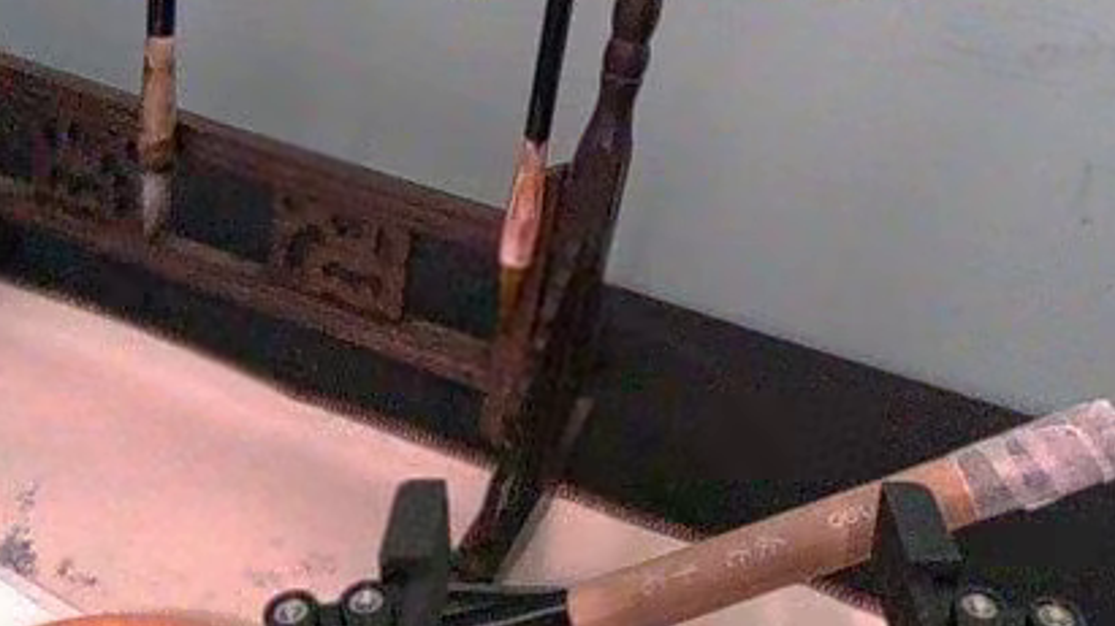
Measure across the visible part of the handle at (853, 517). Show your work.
Actual span ≈ 1.3 cm
Edges: (844, 492), (867, 556)
Span in pixels = √((867 - 844)² + (556 - 492)²) = 68 px
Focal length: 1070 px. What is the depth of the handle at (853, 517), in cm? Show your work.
Depth = focal length × actual span / span in pixels = 1070 × 1.3 / 68 = 20.5 cm
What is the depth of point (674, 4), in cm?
46.3
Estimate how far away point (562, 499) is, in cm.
36.5
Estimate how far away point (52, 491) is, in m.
0.329
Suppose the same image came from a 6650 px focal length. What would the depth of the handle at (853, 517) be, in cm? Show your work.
Depth = focal length × actual span / span in pixels = 6650 × 1.3 / 68 = 127.1 cm
